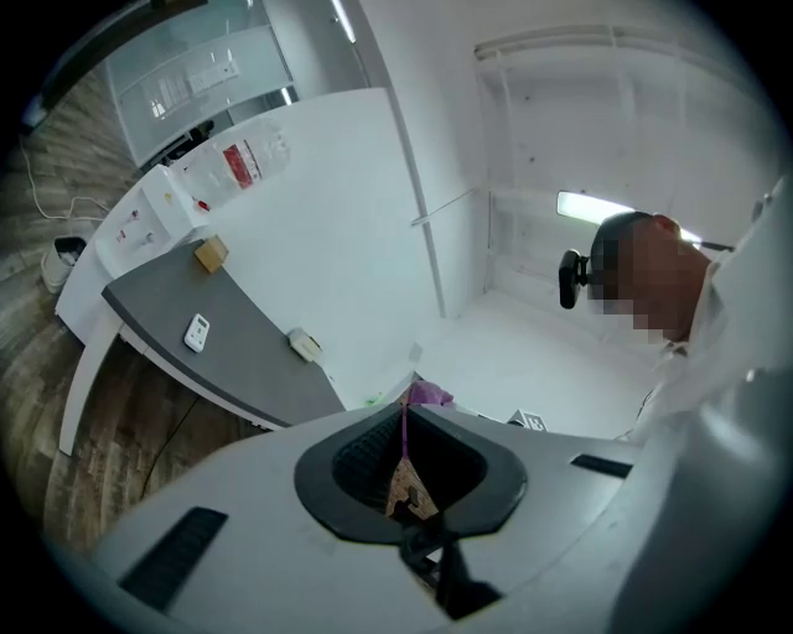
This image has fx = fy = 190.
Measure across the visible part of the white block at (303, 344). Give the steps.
Physical size ≈ 25.6 cm
Edges: (289, 331), (319, 358)
Size in pixels = √((319 - 289)² + (358 - 331)²) = 40 px
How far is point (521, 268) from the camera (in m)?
2.149
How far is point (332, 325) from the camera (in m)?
1.338
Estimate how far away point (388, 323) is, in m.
1.712
